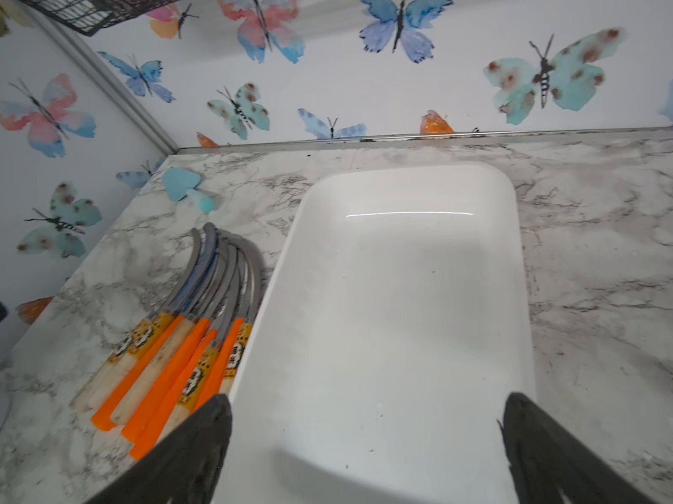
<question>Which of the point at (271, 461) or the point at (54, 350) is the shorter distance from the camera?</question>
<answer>The point at (271, 461)</answer>
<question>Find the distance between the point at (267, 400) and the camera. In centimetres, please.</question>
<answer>30.4 centimetres</answer>
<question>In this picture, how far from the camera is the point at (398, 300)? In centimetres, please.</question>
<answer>32.9 centimetres</answer>
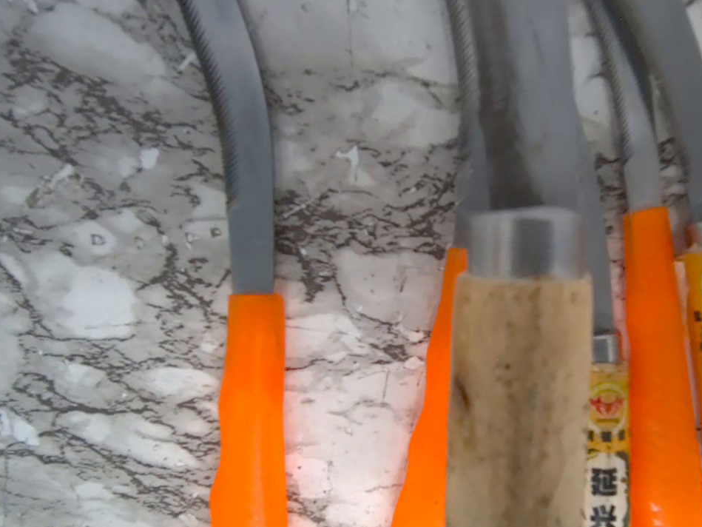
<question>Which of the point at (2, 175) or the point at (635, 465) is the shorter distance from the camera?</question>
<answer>The point at (635, 465)</answer>
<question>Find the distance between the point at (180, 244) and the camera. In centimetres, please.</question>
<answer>17.1 centimetres</answer>
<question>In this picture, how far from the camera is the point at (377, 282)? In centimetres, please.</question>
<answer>16.2 centimetres</answer>
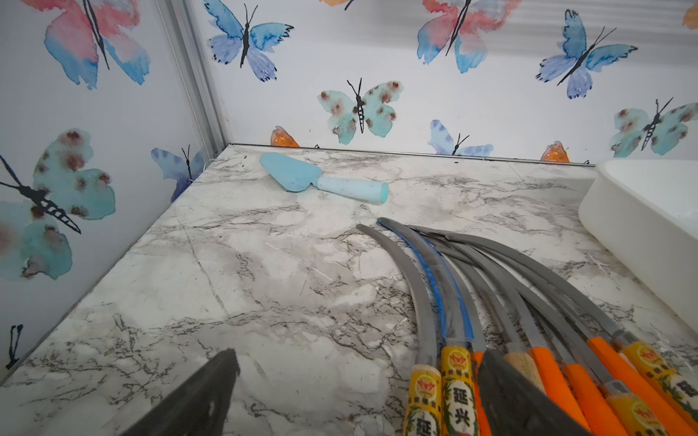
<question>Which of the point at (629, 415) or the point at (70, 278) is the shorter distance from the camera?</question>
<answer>The point at (629, 415)</answer>
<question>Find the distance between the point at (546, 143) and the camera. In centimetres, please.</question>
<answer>47.7 centimetres</answer>
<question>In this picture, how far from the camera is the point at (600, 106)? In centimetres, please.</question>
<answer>43.7 centimetres</answer>
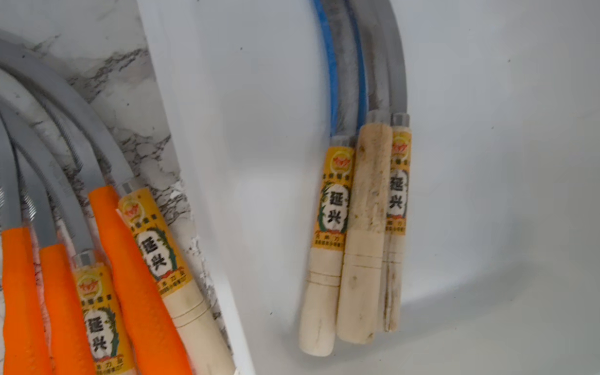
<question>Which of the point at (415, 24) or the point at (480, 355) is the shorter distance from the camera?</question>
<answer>The point at (480, 355)</answer>
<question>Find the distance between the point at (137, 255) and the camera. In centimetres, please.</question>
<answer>19.6 centimetres</answer>
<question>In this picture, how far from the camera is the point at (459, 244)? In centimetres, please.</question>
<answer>25.6 centimetres</answer>
